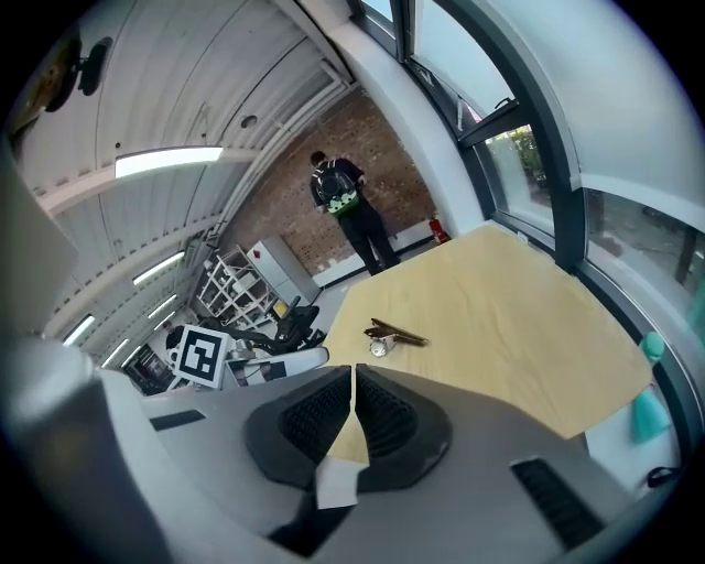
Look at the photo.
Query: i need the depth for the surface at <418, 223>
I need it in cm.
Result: 239.2 cm
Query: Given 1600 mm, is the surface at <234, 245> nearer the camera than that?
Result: No
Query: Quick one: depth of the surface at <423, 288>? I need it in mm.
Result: 433 mm
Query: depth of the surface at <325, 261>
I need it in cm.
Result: 318.1 cm
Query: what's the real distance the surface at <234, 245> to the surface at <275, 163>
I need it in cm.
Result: 227.3 cm
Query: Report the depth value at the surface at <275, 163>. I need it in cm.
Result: 240.2 cm
